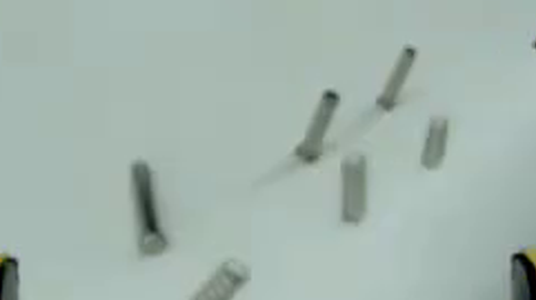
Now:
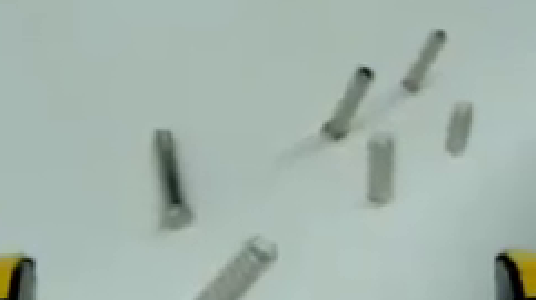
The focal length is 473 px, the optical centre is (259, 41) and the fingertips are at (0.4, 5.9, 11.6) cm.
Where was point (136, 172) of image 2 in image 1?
[117, 201]
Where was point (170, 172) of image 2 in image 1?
[146, 201]
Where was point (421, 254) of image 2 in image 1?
[397, 267]
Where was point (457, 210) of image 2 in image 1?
[434, 221]
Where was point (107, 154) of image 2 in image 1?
[89, 186]
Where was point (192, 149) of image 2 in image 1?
[168, 177]
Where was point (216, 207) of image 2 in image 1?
[193, 233]
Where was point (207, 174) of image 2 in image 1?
[184, 201]
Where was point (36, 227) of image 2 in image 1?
[25, 254]
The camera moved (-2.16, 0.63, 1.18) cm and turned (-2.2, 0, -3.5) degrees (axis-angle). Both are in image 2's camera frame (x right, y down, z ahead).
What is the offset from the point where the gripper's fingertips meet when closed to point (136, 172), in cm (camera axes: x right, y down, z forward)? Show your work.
In image 1: (117, 201)
Lens distortion: too large to triangulate
Depth ≈ 25.4 cm
Right of the camera ≈ -6.9 cm
Down from the camera ≈ 7.4 cm
Offset = (right, down, depth) - fingertips = (-6.9, 7.4, 25.4) - (0.4, 5.9, 11.6) = (-7.3, 1.5, 13.8) cm
Between the fingers? no
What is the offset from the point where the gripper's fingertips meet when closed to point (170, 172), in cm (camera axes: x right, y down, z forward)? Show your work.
In image 1: (146, 201)
Lens distortion: too large to triangulate
Depth ≈ 24.9 cm
Right of the camera ≈ -4.9 cm
Down from the camera ≈ 7.1 cm
Offset = (right, down, depth) - fingertips = (-4.9, 7.1, 24.9) - (0.4, 5.9, 11.6) = (-5.3, 1.2, 13.3) cm
Between the fingers? no
